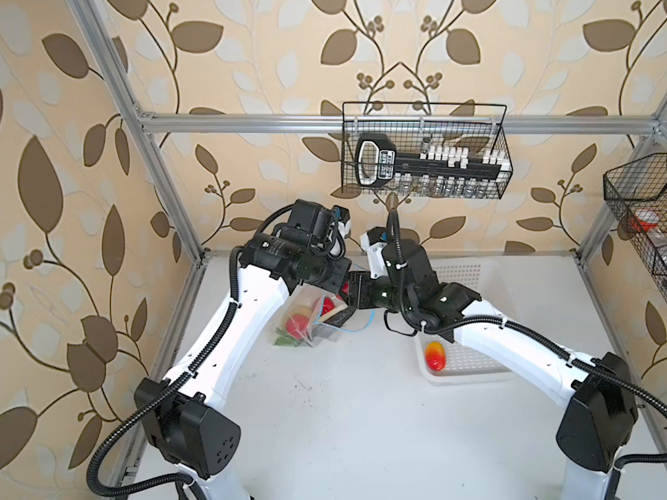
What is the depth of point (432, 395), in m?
0.946
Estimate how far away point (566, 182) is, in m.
1.073
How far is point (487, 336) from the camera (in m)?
0.558
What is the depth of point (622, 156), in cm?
100.9
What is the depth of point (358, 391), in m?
0.954
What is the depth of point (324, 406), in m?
0.926
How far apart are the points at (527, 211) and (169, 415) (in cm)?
101.2
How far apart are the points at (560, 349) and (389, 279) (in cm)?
25.7
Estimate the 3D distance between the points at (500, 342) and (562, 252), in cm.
85.0
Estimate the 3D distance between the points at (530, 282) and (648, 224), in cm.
44.2
